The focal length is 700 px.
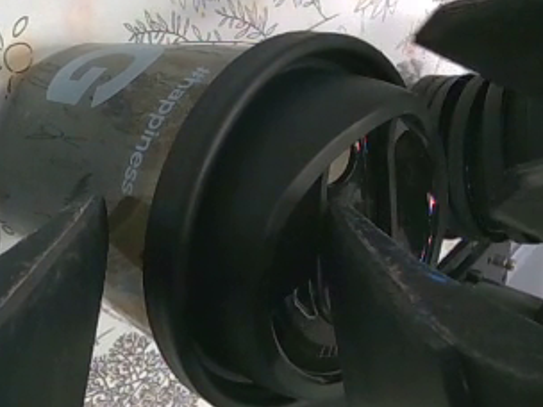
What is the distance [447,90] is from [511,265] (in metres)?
0.298

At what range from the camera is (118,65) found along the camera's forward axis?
0.174 m

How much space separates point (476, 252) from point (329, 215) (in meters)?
0.453

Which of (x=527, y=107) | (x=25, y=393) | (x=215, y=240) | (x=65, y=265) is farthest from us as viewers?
(x=527, y=107)

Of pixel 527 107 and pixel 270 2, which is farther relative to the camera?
pixel 527 107

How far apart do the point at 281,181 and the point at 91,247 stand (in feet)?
0.123

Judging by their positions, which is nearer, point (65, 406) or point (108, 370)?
point (65, 406)

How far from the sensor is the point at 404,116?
0.154 meters

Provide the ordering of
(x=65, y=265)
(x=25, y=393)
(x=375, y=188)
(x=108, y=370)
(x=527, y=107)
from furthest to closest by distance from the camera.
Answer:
(x=527, y=107) > (x=108, y=370) > (x=375, y=188) > (x=65, y=265) > (x=25, y=393)

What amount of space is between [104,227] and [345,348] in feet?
0.182

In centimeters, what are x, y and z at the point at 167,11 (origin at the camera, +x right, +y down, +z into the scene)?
(-3.6, -6.7, 23.7)

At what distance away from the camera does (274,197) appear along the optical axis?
0.418 feet

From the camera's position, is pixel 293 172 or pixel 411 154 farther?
pixel 411 154

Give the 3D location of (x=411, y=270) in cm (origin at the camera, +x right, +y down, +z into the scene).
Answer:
(2.0, 0.9, 10.5)

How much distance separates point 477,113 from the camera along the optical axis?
35.0cm

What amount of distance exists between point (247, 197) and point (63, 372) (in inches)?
1.73

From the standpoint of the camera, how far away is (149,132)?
0.486 ft

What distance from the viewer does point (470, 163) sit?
34.7cm

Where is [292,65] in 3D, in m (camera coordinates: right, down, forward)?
(0.004, -0.029, 0.146)

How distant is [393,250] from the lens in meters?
0.115

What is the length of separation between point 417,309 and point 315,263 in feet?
0.183

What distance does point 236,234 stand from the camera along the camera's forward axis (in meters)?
0.129

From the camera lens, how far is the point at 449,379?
70 millimetres
